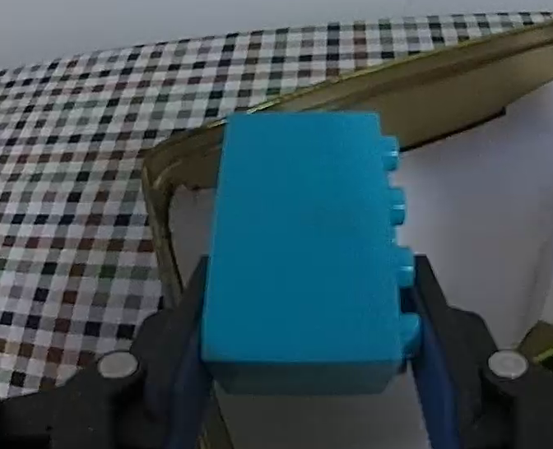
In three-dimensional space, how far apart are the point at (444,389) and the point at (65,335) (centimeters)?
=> roughly 21.4 centimeters
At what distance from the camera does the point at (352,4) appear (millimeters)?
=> roughly 329 millimeters
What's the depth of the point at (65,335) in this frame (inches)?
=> roughly 9.5 inches
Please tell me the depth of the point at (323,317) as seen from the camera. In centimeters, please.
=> roughly 9.5 centimeters
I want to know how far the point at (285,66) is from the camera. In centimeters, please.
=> roughly 32.2 centimeters
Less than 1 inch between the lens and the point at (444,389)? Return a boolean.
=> false
